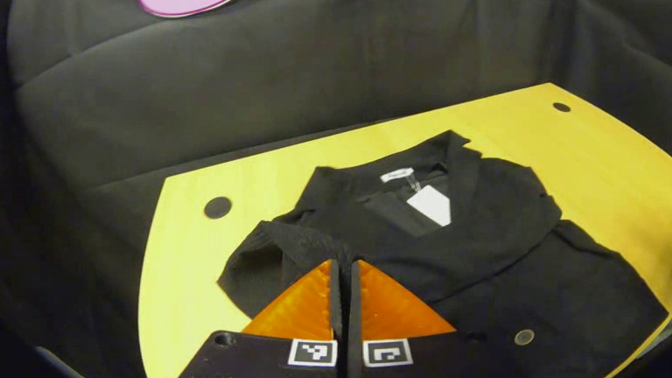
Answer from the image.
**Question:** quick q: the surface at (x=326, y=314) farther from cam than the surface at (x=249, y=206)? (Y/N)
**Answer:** N

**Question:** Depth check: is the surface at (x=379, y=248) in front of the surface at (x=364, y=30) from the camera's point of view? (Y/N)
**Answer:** Y

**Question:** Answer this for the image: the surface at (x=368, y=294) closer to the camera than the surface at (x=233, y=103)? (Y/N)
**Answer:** Y

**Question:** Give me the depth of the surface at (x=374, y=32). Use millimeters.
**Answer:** 476 mm

